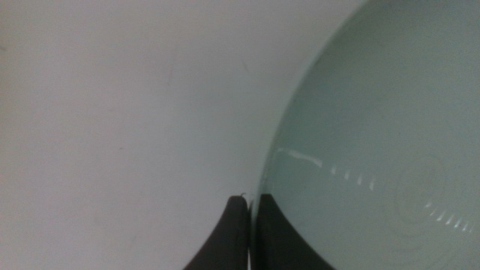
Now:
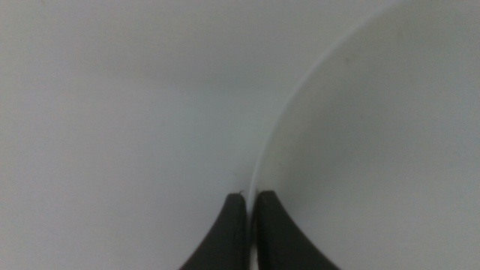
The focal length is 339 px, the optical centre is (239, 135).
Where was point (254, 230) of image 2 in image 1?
on the gripper
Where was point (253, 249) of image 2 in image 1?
on the gripper
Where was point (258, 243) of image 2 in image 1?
on the gripper
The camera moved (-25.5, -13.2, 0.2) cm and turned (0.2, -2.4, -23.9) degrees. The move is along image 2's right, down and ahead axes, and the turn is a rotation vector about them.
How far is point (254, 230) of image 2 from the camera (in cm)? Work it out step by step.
Match in image 1: it moves with the camera, so can't triangulate
Estimated depth ≈ 11.8 cm
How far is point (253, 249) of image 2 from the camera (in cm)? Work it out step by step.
Match in image 1: it moves with the camera, so can't triangulate
Estimated depth ≈ 11.9 cm
